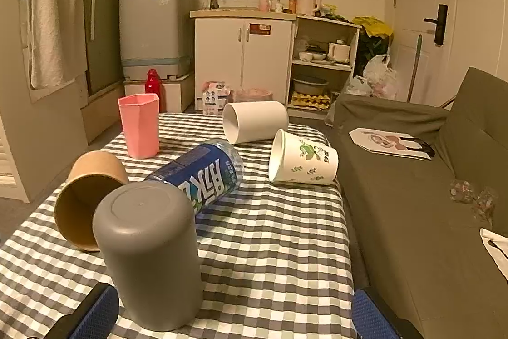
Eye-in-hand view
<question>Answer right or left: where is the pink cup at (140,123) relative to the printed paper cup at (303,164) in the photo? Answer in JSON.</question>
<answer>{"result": "left"}</answer>
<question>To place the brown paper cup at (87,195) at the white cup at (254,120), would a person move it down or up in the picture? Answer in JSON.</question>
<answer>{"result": "up"}</answer>
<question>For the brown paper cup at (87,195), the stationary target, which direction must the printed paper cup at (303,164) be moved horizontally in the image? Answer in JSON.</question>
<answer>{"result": "left"}</answer>
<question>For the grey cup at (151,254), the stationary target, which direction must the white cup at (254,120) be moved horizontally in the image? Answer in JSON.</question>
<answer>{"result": "left"}</answer>
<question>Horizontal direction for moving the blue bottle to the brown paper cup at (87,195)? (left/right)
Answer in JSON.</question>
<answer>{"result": "left"}</answer>
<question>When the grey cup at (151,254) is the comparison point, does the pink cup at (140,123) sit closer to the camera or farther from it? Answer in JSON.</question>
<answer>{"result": "farther"}</answer>
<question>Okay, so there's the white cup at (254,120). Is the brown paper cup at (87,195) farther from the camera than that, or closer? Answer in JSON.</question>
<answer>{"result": "closer"}</answer>
